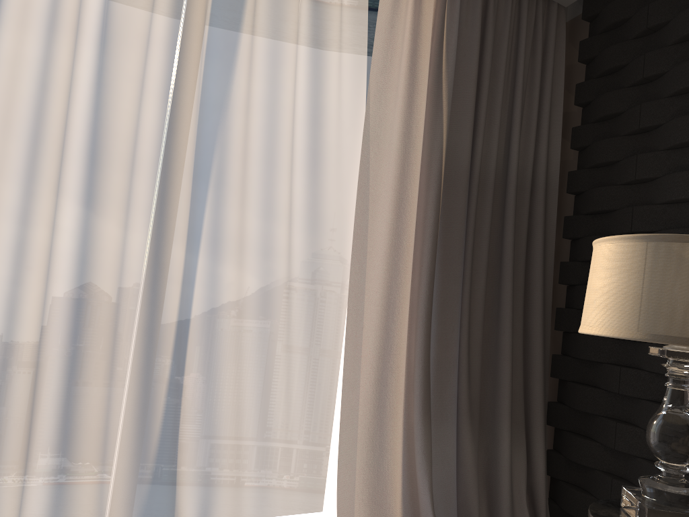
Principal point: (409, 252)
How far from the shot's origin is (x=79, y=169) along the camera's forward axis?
1.74 m

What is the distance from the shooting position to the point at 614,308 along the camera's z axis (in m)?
1.29

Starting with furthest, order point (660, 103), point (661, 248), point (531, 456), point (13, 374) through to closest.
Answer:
point (531, 456) → point (660, 103) → point (13, 374) → point (661, 248)

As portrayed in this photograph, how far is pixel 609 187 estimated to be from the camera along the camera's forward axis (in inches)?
92.9

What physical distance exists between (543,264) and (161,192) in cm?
156

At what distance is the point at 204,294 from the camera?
191 cm

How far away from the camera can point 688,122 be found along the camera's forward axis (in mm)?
2038

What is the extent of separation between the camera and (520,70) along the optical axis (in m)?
2.57

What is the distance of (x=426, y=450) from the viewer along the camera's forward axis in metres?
2.12

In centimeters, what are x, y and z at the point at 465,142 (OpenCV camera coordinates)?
(23, -44, 239)

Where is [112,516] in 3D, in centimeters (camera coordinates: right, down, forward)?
(-89, 79, 177)

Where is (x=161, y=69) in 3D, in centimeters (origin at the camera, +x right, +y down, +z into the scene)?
(-78, -58, 187)

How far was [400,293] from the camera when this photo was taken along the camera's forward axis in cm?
219

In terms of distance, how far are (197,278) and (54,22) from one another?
2.71ft

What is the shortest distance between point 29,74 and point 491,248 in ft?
5.71

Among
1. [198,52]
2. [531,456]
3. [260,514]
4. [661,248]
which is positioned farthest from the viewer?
[531,456]

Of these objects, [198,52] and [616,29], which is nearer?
[198,52]

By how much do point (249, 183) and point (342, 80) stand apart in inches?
20.9

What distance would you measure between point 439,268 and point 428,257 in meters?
0.13

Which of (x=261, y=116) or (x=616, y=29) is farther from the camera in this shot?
(x=616, y=29)

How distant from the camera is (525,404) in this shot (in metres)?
2.52

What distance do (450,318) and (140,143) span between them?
1246mm

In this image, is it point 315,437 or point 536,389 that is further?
point 536,389
